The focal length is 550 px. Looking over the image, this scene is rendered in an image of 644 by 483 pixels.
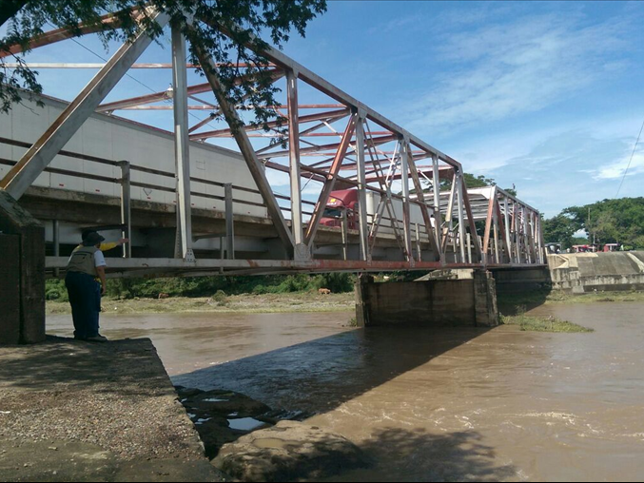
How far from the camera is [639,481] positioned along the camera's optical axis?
337 centimetres

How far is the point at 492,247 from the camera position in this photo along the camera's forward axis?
28321 mm

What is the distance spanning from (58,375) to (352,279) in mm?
41422

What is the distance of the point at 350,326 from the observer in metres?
27.0

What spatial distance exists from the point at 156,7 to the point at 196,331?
2249cm

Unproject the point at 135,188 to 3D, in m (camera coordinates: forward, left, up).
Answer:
(10.61, 3.56, 1.01)

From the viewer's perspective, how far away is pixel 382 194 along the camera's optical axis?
50.9ft

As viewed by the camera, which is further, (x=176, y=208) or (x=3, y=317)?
(x=176, y=208)

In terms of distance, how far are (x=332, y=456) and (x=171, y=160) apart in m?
6.86

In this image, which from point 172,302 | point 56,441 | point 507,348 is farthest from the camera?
point 172,302

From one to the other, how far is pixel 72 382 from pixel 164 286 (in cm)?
4778

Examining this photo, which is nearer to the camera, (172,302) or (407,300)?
(407,300)

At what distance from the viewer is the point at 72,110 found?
7.10m

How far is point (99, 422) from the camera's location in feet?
17.2

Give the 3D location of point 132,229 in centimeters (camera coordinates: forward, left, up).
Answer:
(914, 312, 20)

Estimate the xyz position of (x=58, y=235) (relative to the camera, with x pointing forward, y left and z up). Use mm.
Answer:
(7504, 3546, 83)

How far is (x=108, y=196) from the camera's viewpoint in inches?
323

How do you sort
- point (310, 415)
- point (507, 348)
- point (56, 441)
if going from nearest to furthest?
1. point (56, 441)
2. point (310, 415)
3. point (507, 348)

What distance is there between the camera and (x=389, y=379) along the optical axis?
13440 millimetres

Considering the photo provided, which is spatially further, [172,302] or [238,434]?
[172,302]

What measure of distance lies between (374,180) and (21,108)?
16094 mm

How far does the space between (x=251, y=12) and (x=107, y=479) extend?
6873 millimetres

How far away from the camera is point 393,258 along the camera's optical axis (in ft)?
64.1
